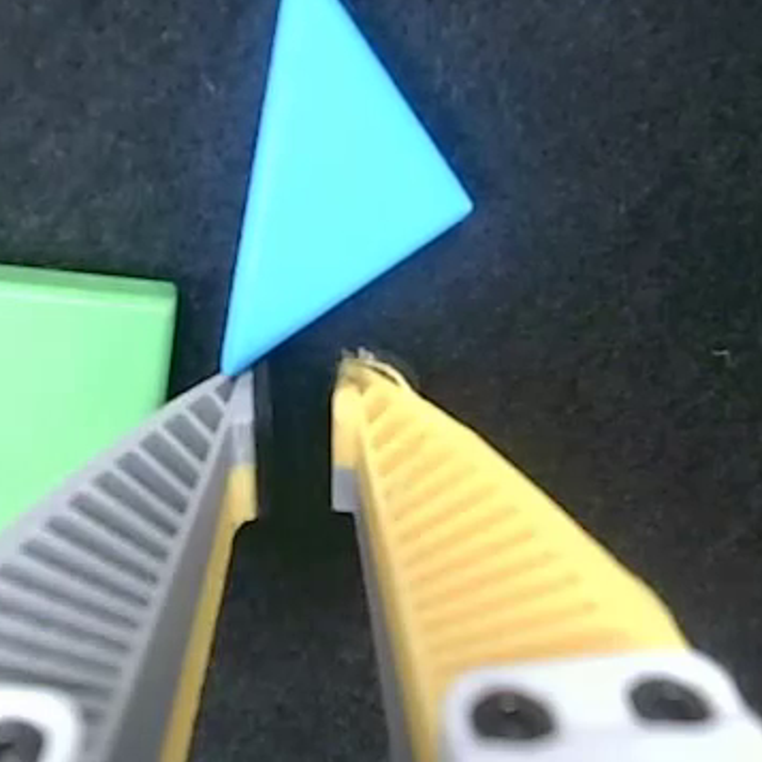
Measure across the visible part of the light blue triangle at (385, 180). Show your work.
Real size: about 2.5 cm
Opposite edges: (252, 158), (468, 195)
Size in pixels = sqrt((468 - 252)^2 + (195 - 158)^2) = 219 px
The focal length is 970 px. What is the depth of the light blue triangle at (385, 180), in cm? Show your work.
Depth = focal length * real size / size in pixels = 970 * 2.5 / 219 = 11.1 cm
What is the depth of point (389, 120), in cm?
10.6
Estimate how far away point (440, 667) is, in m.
0.074
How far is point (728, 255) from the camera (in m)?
0.121
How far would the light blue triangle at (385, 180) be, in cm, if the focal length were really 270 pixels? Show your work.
Depth = focal length * real size / size in pixels = 270 * 2.5 / 219 = 3.1 cm
